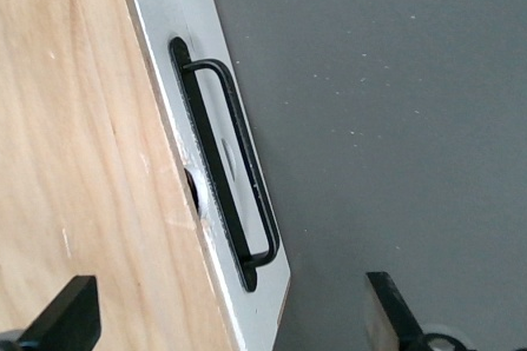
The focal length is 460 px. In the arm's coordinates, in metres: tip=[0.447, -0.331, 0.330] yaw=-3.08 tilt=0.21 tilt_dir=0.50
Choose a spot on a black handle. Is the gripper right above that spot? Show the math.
Black handle: at (185, 67)
Going straight down, the gripper lands at: (312, 133)
Offset right in the image ≈ -0.078 m
Offset up in the image ≈ 0.078 m
Image right, in the arm's axes = (cos(yaw), sin(yaw)) = (cos(-3.08), sin(-3.08)) = (-0.998, -0.062)
Image up, in the arm's axes = (-sin(yaw), cos(yaw)) = (0.062, -0.998)
Move = offset right * image right + offset up * image up = -0.078 * (-0.998, -0.062) + 0.078 * (0.062, -0.998) = (0.083, -0.073) m
Goal = tip + move = (0.447, -0.331) + (0.083, -0.073) = (0.530, -0.404) m
Distance to move = sqrt(0.083^2 + (-0.073)^2) = 0.111 m
Lined up (within 0.02 m)? 0.111 >= 0.02, so no
